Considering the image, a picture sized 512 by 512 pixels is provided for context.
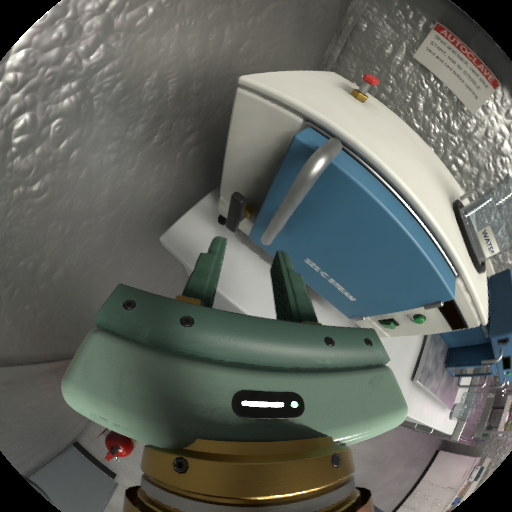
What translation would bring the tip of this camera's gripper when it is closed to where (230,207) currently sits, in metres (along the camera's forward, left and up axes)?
(0.074, 0.025, 0.057)

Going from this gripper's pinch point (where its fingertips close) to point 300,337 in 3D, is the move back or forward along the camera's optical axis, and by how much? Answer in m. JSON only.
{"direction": "back", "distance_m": 0.090}

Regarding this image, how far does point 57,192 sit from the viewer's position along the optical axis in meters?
0.119

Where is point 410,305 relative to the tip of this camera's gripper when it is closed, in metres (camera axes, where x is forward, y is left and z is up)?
(0.012, -0.179, -0.057)

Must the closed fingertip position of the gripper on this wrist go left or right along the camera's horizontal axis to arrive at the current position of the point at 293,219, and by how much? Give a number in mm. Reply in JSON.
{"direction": "right", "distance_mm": 44}

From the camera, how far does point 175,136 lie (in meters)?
0.230

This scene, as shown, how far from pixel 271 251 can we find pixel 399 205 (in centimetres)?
18.1

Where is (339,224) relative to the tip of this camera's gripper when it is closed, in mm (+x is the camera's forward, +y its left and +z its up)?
(9, -80, 27)

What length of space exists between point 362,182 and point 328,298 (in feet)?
0.637

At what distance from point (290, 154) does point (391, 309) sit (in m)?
0.209

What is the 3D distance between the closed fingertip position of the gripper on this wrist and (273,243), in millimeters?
108

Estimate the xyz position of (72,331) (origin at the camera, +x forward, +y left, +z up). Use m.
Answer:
(0.256, 0.389, -0.160)

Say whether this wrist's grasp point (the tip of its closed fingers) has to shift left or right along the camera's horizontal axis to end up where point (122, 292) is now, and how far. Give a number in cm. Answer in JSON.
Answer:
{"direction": "left", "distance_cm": 4.2}

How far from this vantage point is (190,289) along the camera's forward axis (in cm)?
8.6

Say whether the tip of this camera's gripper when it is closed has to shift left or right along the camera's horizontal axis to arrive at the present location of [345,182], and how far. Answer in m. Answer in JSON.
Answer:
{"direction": "right", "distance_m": 0.072}

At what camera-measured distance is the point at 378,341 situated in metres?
0.067

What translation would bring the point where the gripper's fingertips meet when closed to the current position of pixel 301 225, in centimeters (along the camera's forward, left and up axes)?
(4.3, -5.2, 3.1)

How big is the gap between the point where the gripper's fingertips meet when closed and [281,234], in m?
0.088

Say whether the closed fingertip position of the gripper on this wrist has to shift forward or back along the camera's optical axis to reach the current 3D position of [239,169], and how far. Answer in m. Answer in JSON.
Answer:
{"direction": "forward", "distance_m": 0.078}

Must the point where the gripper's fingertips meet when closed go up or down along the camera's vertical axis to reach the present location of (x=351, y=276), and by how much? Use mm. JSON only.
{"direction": "down", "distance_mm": 24}
